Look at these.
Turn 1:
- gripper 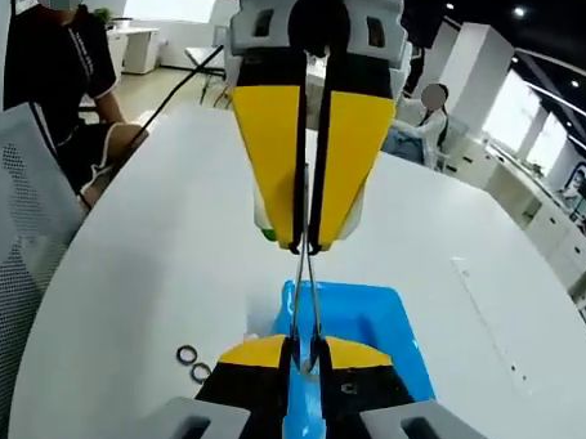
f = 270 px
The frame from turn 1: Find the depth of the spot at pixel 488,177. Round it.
2.5 m.

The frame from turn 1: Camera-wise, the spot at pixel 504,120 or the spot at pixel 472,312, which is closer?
The spot at pixel 472,312.

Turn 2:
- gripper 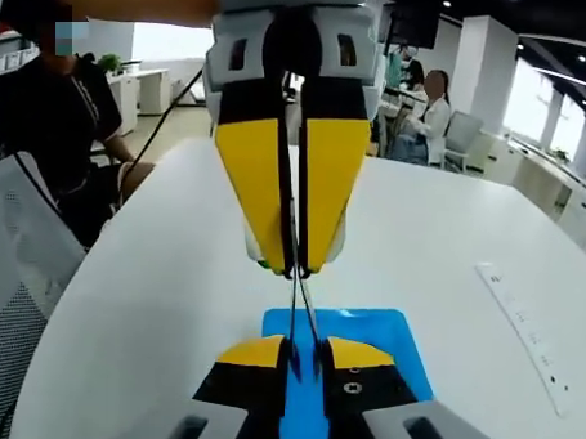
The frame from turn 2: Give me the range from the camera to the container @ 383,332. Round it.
0.2 m.

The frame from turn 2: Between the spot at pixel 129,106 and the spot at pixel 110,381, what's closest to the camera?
The spot at pixel 110,381.

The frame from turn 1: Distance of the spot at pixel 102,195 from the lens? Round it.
0.3 m.

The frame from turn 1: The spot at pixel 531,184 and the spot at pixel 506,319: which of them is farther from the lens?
The spot at pixel 531,184.

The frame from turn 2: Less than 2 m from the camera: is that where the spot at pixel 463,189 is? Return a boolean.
True

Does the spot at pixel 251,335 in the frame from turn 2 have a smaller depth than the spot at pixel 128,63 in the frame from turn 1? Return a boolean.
True

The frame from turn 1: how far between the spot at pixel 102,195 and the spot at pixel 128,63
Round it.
4.1 m.

